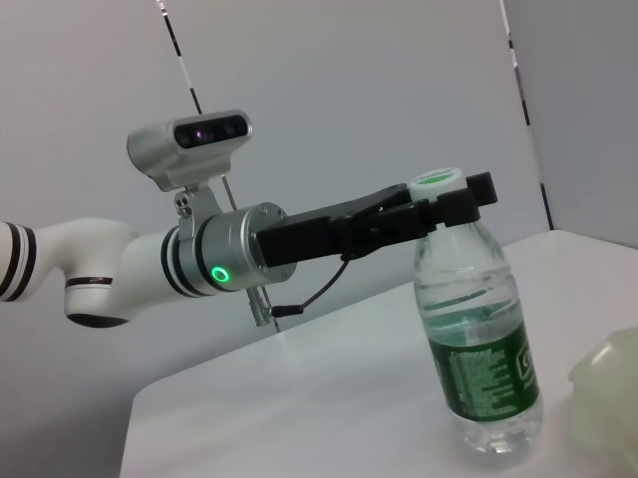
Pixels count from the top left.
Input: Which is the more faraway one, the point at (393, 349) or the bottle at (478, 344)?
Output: the point at (393, 349)
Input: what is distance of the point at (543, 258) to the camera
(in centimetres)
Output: approx. 75.1 centimetres
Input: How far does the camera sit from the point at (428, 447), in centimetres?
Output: approx. 46.3 centimetres
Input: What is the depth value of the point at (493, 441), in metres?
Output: approx. 0.416 metres
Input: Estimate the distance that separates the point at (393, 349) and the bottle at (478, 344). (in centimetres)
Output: approx. 26.1 centimetres
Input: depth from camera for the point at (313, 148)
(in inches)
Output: approx. 29.9 inches
